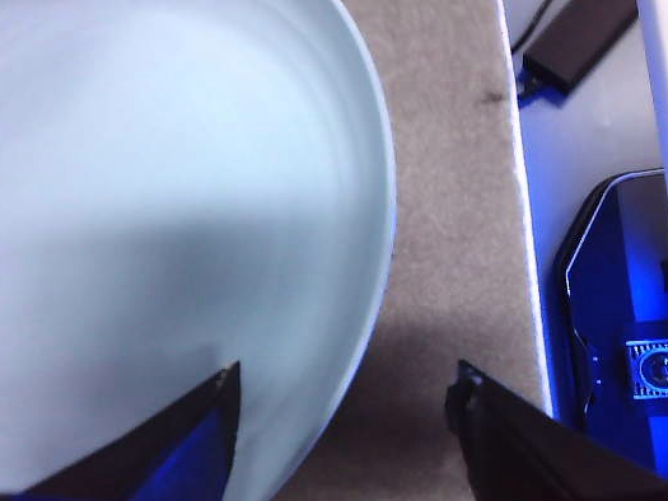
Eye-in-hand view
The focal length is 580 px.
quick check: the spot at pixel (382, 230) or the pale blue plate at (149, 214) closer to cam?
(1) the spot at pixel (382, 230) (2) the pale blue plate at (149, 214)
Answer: 1
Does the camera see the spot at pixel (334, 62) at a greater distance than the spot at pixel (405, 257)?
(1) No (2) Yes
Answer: 1
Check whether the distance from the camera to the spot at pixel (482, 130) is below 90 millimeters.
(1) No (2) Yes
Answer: 1
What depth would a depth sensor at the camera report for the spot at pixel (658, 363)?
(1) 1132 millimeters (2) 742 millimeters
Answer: 2
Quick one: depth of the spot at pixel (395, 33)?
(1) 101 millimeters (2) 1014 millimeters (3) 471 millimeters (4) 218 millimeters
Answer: 4
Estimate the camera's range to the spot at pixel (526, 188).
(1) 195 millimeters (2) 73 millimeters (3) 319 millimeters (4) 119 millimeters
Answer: 1
